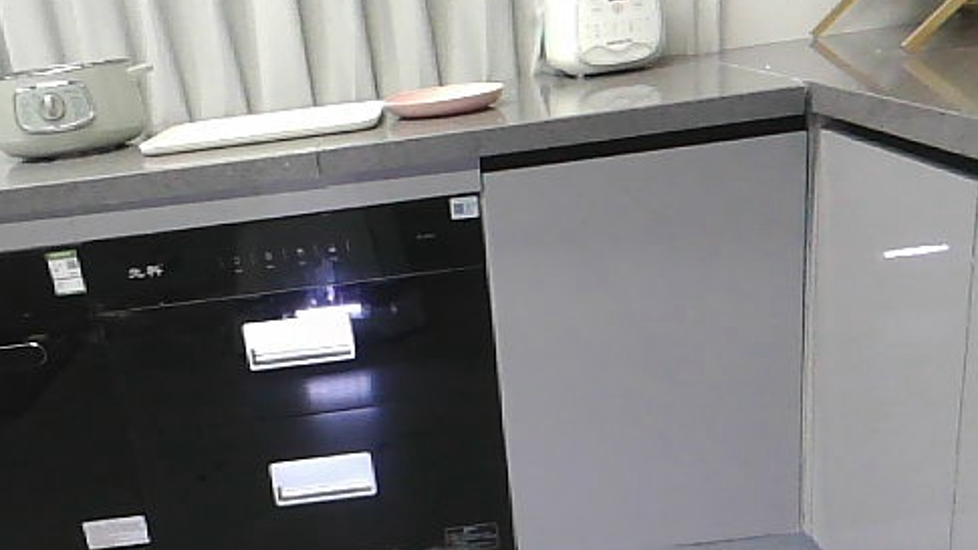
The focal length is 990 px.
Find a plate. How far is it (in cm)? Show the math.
Pixel: (444, 99)
Edge pixels: (386, 106), (499, 95)
Size in pixels = √((499 - 386)² + (106 - 95)²) = 114 px
Real size ≈ 17.9 cm
Distance = focal length · real size / size in pixels = 990 · 17.9 / 114 = 155.4 cm
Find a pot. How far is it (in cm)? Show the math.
Pixel: (59, 109)
Edge pixels: (55, 65), (68, 153)
Size in pixels = √((68 - 55)² + (153 - 65)²) = 89 px
Real size ≈ 13.6 cm
Distance = focal length · real size / size in pixels = 990 · 13.6 / 89 = 151.3 cm
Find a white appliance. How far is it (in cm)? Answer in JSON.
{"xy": [601, 9], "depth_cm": 173.4}
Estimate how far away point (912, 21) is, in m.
1.928
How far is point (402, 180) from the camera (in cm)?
142.4
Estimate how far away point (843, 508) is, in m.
1.472
